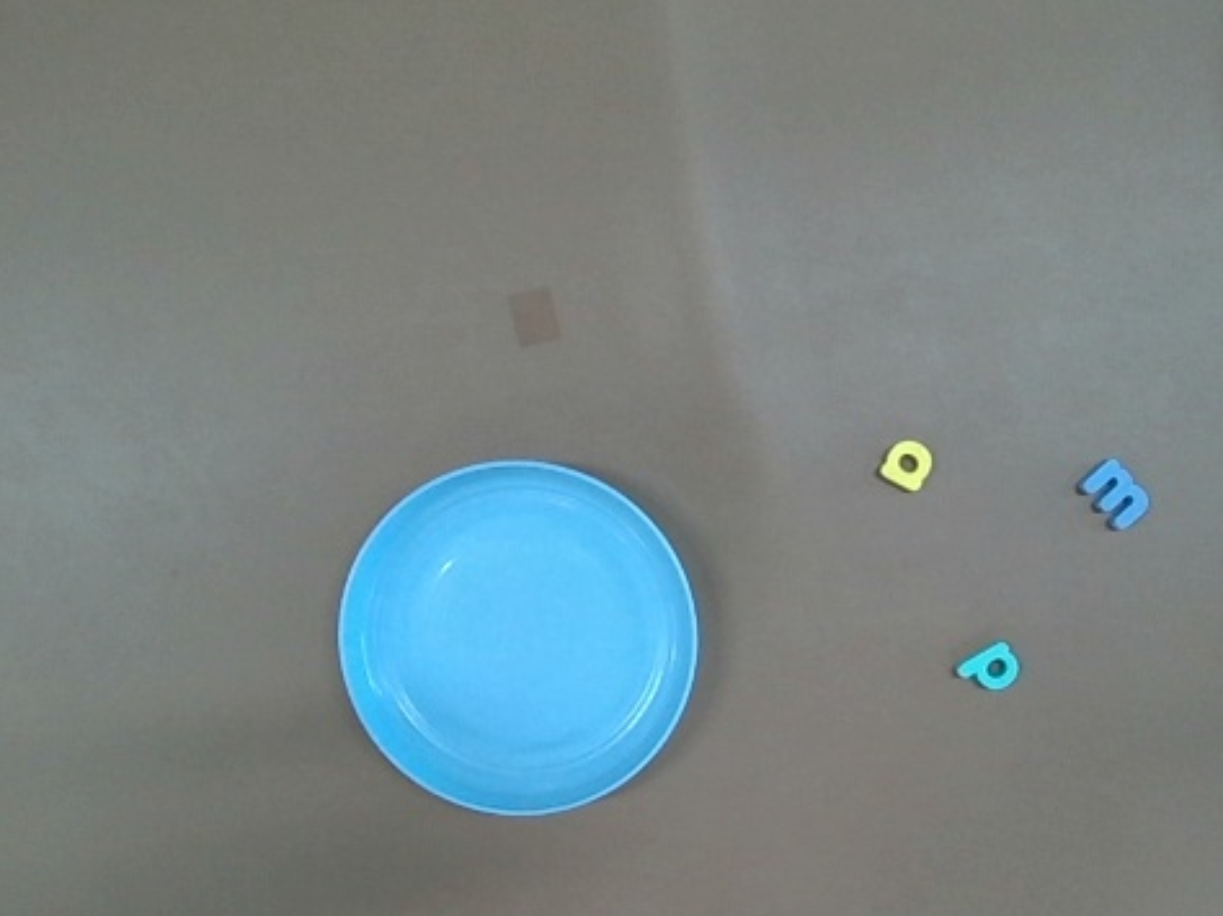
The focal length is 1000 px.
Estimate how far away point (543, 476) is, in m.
0.549
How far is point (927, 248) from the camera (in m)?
0.549
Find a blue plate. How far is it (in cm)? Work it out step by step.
Pixel: (519, 628)
Endpoints: (339, 638), (695, 638)
Size in pixels = 695 − 339 = 356 px
True size ≈ 19.6 cm
Distance from the camera = focal length × true size ÷ size in pixels = 1000 × 19.6 ÷ 356 = 55.1 cm
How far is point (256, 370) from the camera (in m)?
0.557
